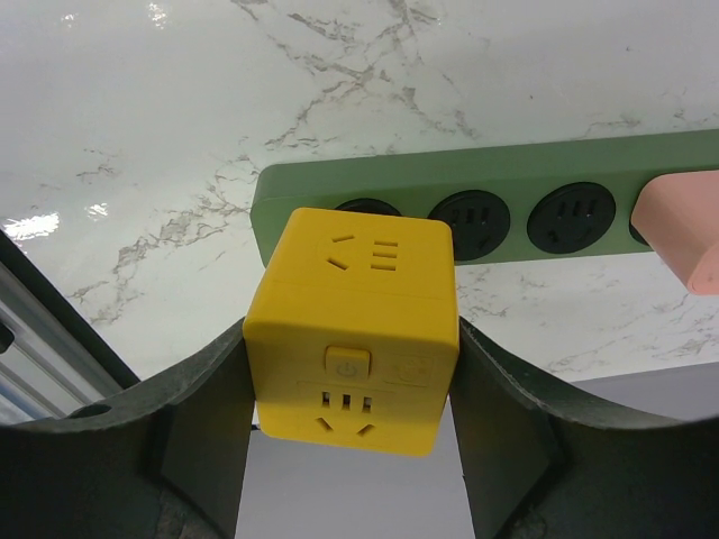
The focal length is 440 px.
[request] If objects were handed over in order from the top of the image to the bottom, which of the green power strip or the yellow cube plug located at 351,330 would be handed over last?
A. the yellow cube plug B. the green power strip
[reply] A
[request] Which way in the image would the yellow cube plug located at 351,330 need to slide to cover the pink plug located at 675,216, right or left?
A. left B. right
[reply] B
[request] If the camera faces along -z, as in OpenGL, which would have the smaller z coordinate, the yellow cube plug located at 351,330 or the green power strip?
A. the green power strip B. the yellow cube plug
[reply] A
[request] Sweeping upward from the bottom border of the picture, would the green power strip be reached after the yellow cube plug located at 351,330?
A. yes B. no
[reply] A
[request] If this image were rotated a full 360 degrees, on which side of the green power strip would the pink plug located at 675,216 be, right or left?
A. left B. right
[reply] B
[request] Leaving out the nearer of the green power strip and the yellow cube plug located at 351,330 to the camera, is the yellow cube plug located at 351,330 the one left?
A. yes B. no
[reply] B
